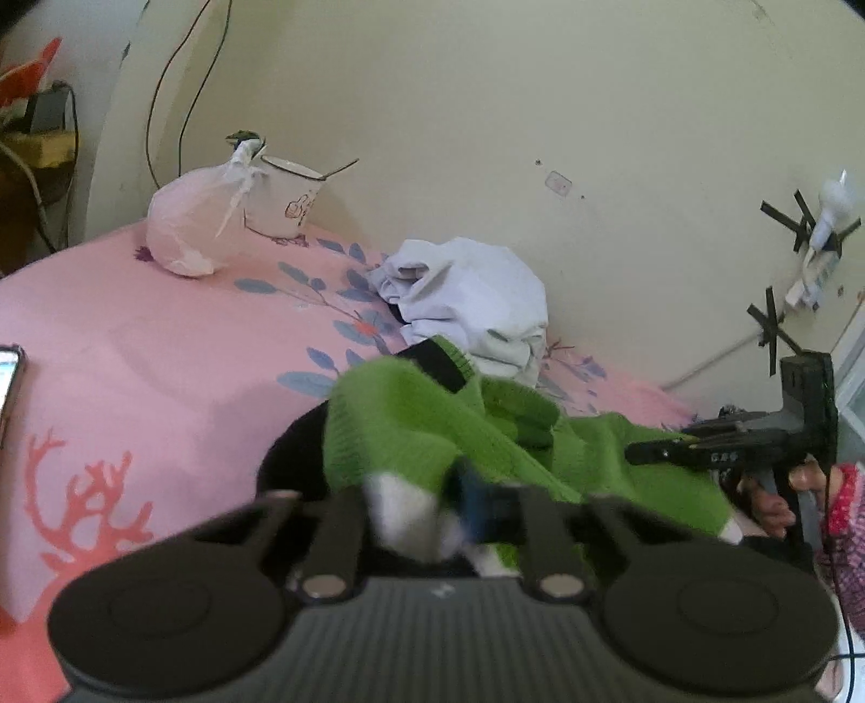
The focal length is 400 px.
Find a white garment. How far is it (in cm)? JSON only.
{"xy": [466, 291], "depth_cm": 36.0}
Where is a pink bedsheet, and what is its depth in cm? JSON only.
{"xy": [160, 389], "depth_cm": 19.9}
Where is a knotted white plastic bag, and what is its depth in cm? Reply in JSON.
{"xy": [190, 213], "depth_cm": 25.6}
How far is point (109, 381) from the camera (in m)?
0.18
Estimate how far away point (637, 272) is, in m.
0.55
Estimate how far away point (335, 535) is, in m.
0.07
